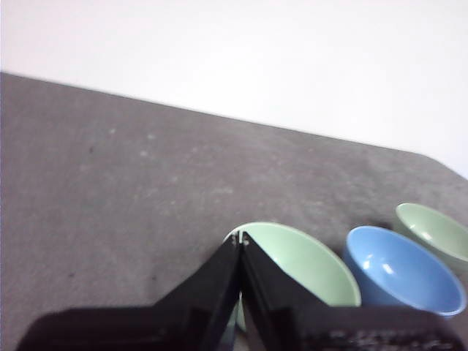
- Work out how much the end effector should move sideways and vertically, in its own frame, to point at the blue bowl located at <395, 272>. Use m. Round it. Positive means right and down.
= (0.21, 0.21)
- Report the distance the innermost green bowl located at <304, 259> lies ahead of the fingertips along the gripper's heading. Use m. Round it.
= 0.21
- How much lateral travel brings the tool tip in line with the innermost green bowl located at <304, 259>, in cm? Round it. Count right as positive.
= 7
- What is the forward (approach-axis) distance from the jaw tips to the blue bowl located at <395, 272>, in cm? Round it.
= 27
